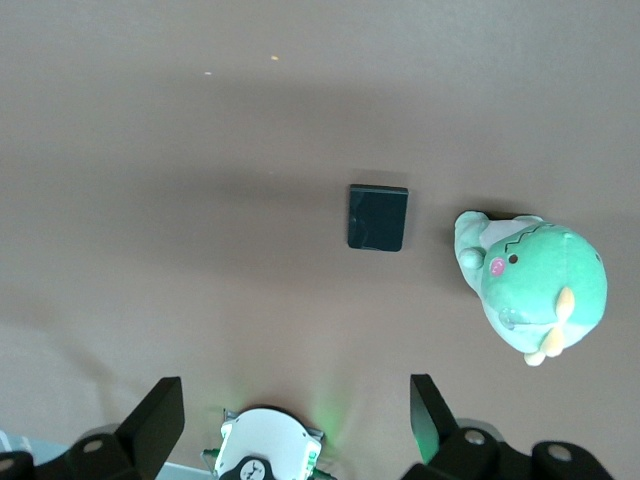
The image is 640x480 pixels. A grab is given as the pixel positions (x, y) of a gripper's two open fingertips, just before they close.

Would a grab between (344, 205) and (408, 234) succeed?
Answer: Yes

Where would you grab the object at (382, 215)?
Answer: [[341, 214], [412, 220]]

